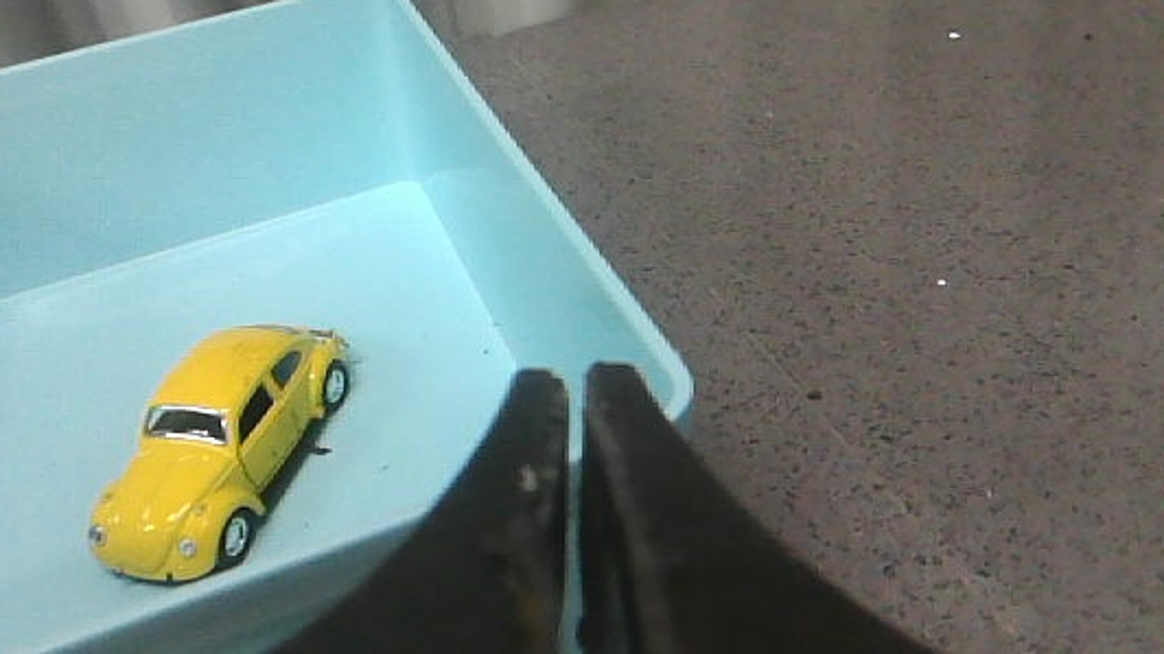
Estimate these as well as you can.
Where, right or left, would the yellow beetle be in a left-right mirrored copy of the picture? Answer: Right.
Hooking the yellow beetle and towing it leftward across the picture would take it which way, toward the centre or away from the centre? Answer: Away from the centre.
